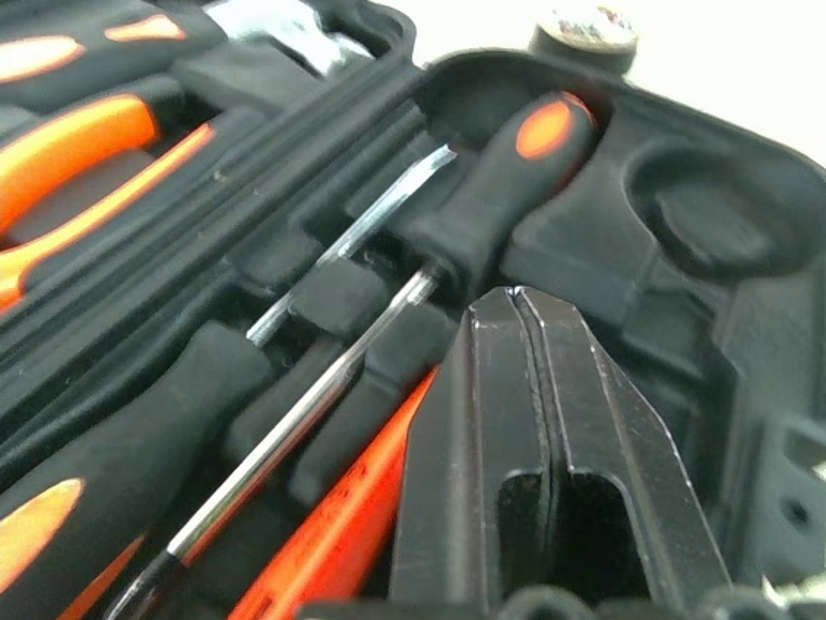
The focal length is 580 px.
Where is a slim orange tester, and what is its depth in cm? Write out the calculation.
Pixel: (345, 512)
Opposite edges: (327, 494), (385, 543)
Size in the image = sqrt((385 - 327)^2 + (543 - 494)^2) = 76 px
Real size: about 1.3 cm
Distance from the camera = focal length * real size / size in the image = 580 * 1.3 / 76 = 9.9 cm
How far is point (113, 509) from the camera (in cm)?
8.9
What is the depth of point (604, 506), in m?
0.056
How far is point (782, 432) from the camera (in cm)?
10.0
